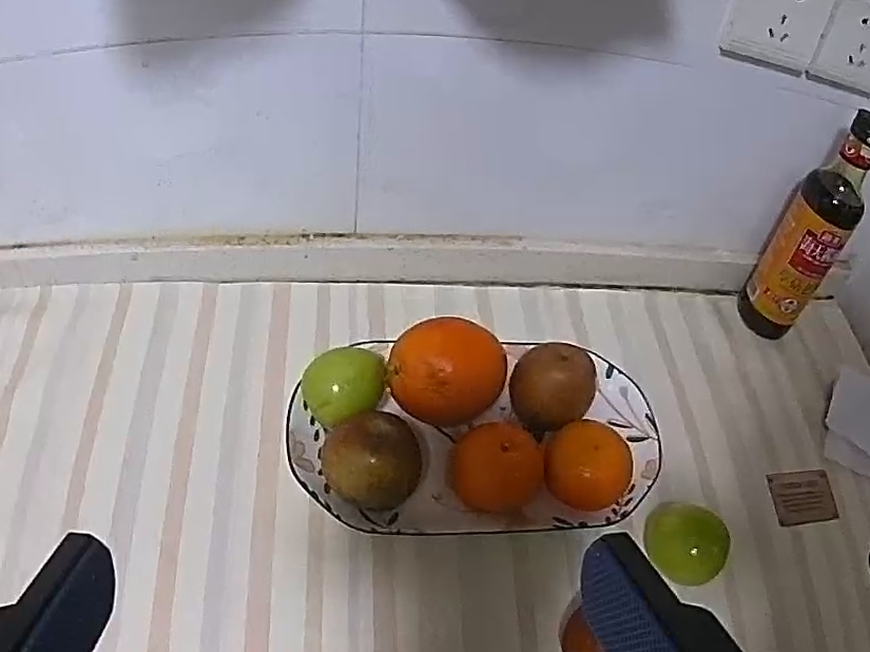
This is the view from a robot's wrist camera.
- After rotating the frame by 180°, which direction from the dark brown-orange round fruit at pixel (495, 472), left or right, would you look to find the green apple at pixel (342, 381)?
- right
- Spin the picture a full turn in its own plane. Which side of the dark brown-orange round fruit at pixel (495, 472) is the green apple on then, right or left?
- left
